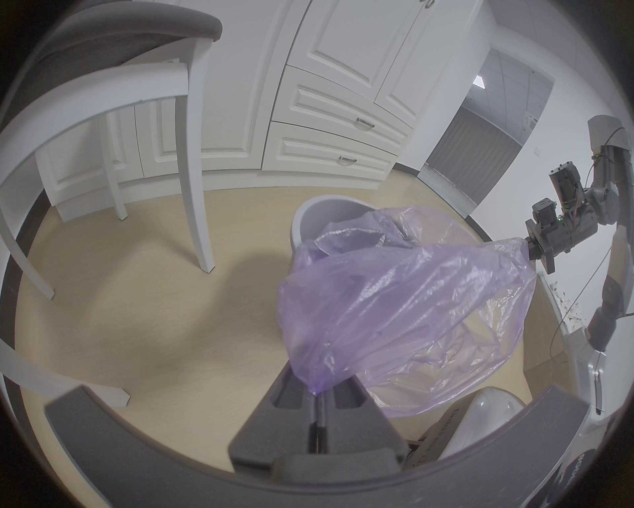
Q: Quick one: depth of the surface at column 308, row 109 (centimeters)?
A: 47.2 cm
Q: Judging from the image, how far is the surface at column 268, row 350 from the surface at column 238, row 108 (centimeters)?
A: 62.9 cm
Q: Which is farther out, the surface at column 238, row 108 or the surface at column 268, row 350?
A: The surface at column 238, row 108
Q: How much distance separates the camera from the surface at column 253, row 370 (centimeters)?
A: 26.8 cm
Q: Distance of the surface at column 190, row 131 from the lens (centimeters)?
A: 15.1 cm
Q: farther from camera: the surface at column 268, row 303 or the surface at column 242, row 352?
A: The surface at column 268, row 303
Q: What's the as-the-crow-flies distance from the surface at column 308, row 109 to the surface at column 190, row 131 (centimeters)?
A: 48.3 cm
